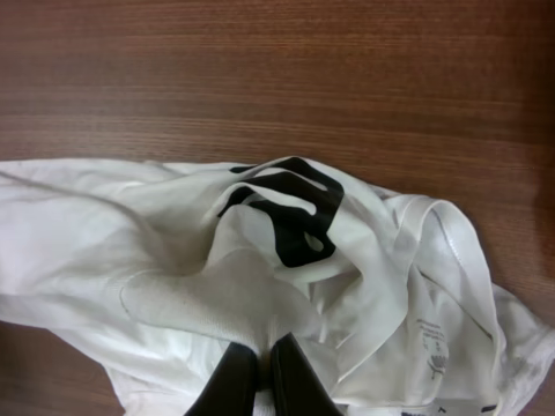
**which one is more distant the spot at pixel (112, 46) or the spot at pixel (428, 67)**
The spot at pixel (112, 46).

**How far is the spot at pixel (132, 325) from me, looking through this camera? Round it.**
27cm.

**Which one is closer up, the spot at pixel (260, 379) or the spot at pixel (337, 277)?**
The spot at pixel (260, 379).

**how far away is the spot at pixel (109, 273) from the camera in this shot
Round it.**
26cm.

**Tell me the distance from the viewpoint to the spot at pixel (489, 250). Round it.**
24cm.

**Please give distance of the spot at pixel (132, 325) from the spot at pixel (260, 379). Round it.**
22cm.

